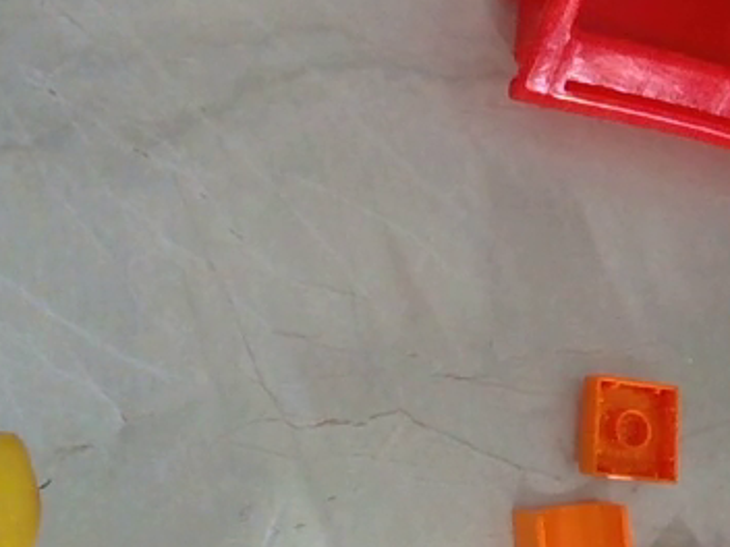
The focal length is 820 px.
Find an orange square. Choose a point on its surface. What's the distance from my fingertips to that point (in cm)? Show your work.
Where the fingertips would meet: pixel (440, 476), depth ≈ 9.3 cm
Orange square: pixel (627, 419), depth ≈ 27.1 cm
Forward = object depth − fingertip depth = 27.1 − 9.3 = 17.8 cm
Right of the fingertips ≈ 6.4 cm
Down from the fingertips ≈ 4.9 cm
Distance = √(forward² + right² + down²) = √(17.8² + 6.4² + 4.9²) = 19.5 cm
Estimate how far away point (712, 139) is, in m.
0.294
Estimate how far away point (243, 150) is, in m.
0.264
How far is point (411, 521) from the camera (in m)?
0.249
